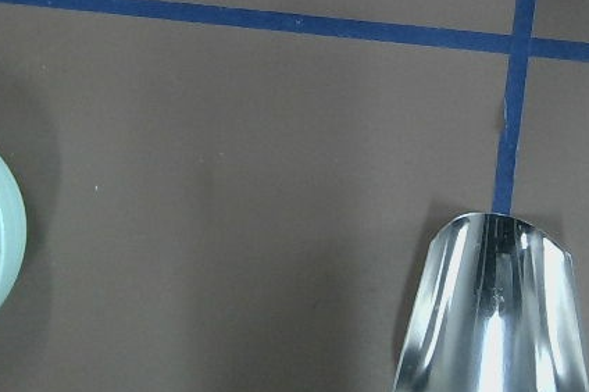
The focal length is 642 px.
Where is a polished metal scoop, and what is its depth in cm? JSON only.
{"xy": [491, 341], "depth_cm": 31.5}
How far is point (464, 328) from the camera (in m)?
0.32
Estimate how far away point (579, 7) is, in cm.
33.5
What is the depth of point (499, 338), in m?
0.32
